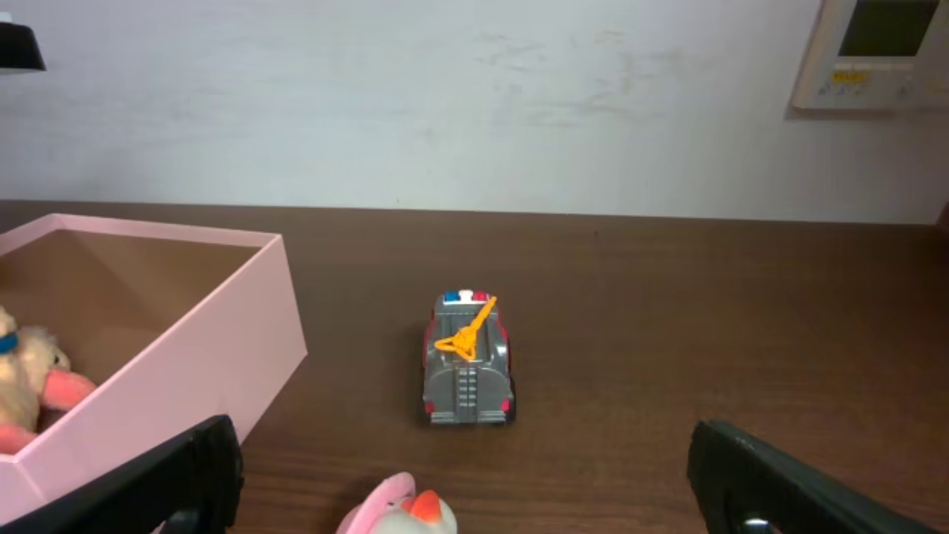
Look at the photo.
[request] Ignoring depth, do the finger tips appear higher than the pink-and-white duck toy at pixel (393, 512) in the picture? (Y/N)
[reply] Y
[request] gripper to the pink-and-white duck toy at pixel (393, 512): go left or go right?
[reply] Left
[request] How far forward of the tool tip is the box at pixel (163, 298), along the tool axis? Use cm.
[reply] 24.3 cm
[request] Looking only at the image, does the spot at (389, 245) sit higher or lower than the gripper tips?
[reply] Higher
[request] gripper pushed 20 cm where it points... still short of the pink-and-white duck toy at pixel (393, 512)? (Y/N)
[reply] N
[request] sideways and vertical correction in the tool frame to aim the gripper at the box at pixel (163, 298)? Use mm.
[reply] Left by 232 mm, down by 101 mm
